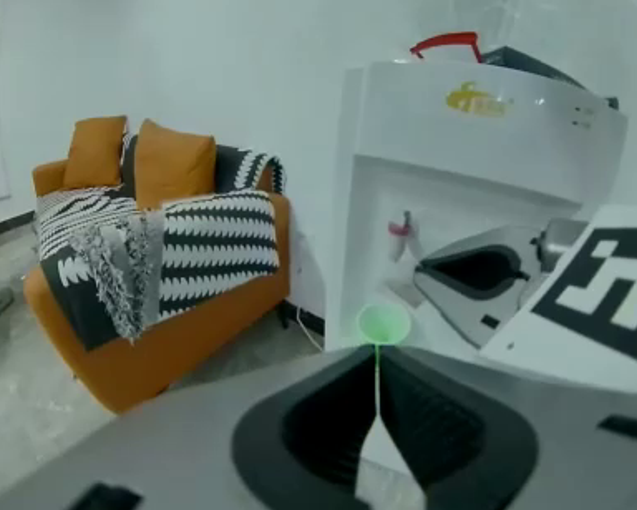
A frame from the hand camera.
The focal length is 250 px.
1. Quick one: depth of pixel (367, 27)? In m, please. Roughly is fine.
I'd say 0.46m.
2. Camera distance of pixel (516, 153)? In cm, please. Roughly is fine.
Roughly 16cm from the viewpoint.
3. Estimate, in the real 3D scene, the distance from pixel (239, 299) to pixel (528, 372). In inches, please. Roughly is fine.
30in or so.
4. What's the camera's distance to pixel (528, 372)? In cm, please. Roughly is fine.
Pixel (528, 372) sits about 6cm away.
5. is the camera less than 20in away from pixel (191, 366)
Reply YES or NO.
NO
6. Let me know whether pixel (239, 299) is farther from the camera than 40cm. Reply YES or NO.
YES
